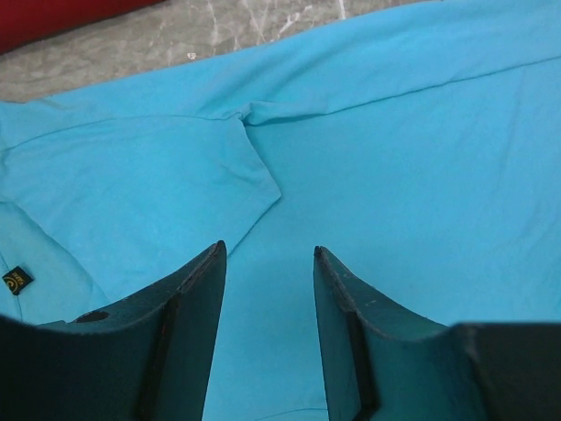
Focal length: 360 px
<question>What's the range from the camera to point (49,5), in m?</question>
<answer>Roughly 0.270m from the viewpoint.</answer>
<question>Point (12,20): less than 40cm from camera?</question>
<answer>Yes.</answer>
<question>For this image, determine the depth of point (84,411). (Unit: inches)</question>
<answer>The camera is 2.1in from point (84,411).</answer>
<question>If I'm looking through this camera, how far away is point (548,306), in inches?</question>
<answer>Roughly 13.7in from the viewpoint.</answer>
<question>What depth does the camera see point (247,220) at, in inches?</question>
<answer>12.0in from the camera.</answer>
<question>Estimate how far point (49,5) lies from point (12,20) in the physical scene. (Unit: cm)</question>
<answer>Roughly 2.9cm in a straight line.</answer>
